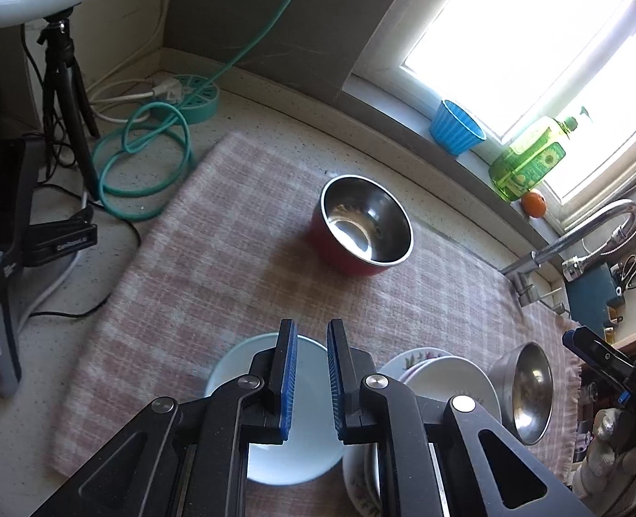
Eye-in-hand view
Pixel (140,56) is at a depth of 32 cm.
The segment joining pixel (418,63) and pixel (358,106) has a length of 20 cm.
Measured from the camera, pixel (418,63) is 45 cm away.
